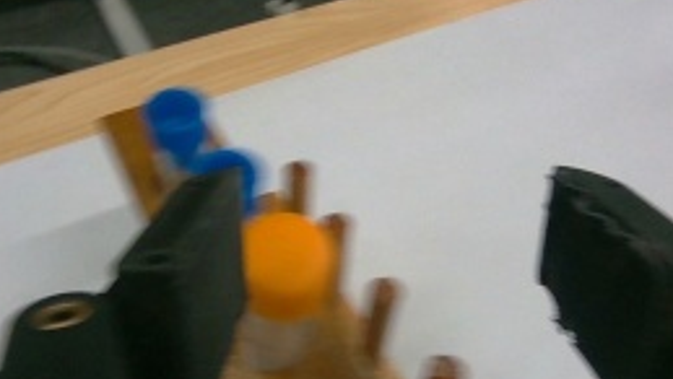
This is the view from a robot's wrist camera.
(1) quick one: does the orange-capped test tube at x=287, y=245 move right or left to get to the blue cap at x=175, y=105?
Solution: Left
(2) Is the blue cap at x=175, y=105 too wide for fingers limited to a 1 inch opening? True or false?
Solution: False
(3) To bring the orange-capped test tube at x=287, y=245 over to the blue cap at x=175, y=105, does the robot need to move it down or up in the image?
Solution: Up
